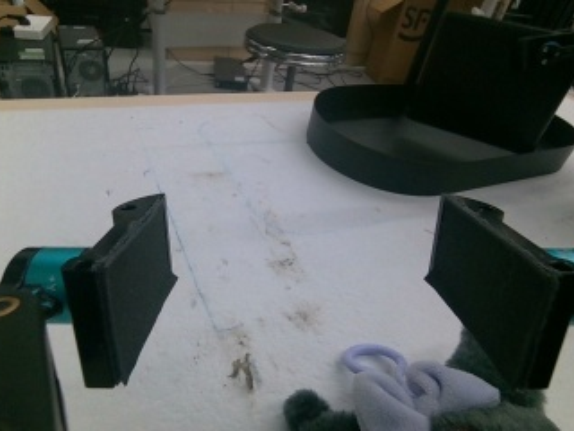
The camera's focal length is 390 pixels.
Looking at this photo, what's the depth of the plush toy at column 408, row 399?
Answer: Maybe 0.128 meters.
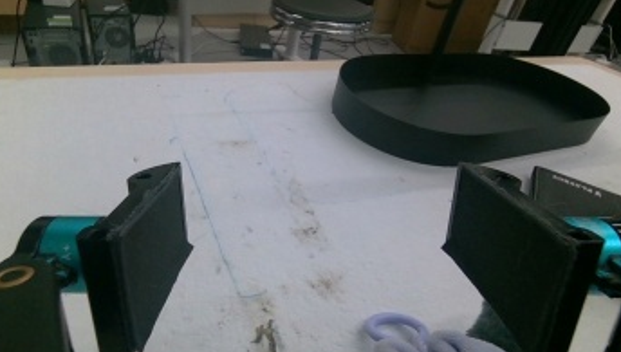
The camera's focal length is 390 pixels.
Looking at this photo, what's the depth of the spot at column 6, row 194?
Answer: Maybe 0.211 meters.
